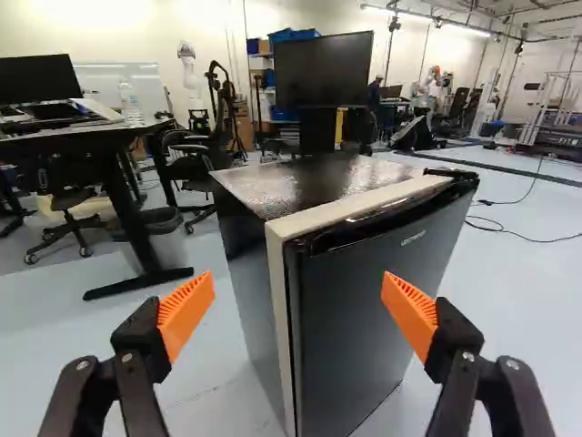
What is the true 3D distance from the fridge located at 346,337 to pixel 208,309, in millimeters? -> Estimated: 932 mm.
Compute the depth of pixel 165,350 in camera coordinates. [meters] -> Approximately 0.116 m.
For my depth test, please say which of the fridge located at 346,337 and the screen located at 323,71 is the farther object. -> The screen, by depth.
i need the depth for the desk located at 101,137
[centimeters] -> Around 70.1 cm.
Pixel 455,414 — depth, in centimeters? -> Depth: 8.0 cm.
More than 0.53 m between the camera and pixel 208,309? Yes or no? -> Yes.
